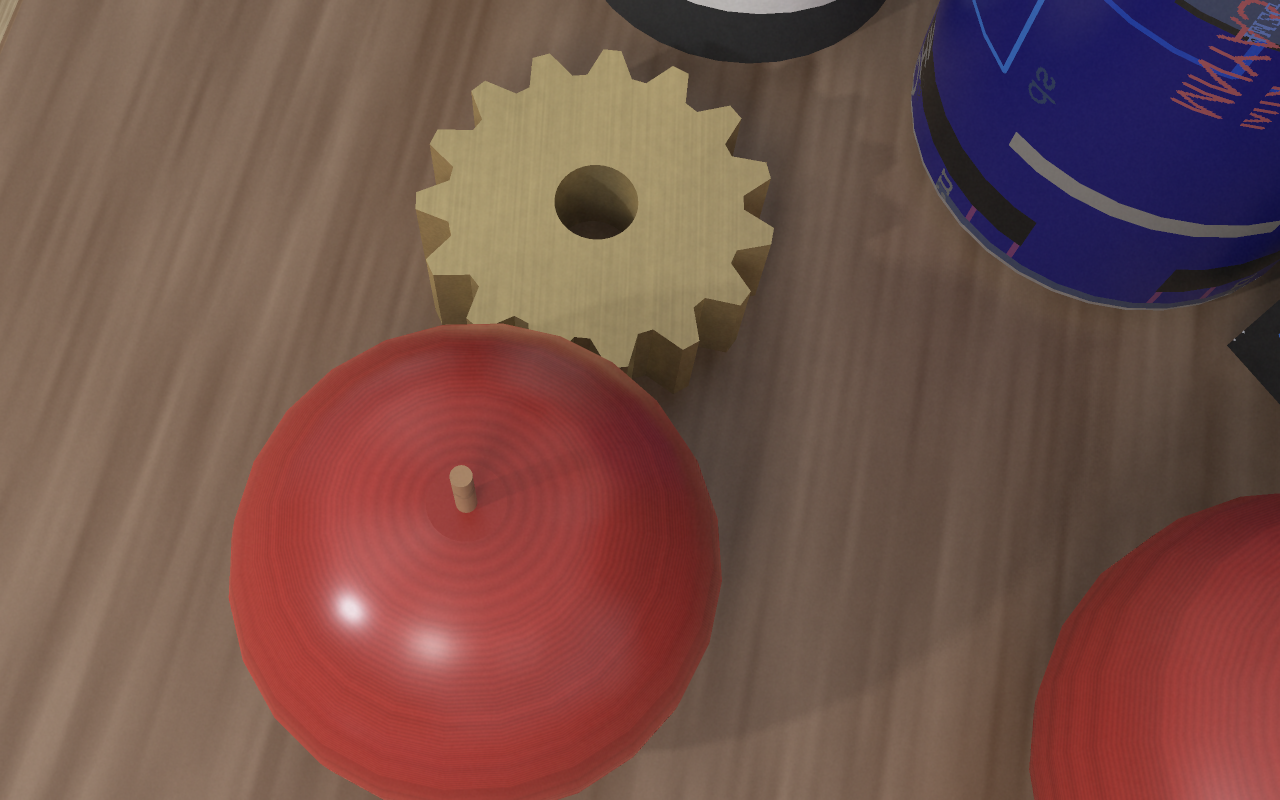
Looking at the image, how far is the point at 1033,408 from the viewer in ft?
0.779

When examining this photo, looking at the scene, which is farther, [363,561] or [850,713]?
[850,713]

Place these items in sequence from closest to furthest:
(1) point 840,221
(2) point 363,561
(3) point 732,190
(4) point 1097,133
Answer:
1. (2) point 363,561
2. (4) point 1097,133
3. (3) point 732,190
4. (1) point 840,221

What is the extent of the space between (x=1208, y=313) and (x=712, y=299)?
0.297 ft

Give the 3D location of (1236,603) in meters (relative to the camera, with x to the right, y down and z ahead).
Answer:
(0.070, 0.024, 0.167)

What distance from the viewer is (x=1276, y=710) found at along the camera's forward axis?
0.158 metres

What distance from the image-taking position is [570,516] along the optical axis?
16.6cm

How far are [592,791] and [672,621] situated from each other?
0.167 ft

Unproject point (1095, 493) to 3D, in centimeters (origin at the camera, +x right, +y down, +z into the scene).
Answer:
(7.4, 1.5, 23.3)

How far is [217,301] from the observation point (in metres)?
0.236

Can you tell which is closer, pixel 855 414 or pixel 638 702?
pixel 638 702

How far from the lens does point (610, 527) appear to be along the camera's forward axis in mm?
168

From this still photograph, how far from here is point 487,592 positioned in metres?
0.162

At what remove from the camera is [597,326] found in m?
0.217

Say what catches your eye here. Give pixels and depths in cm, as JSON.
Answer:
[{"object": "gear", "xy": [612, 179], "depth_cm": 23.0}]

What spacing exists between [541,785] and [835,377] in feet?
0.304

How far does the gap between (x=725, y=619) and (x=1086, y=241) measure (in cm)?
8.2

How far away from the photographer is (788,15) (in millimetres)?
245
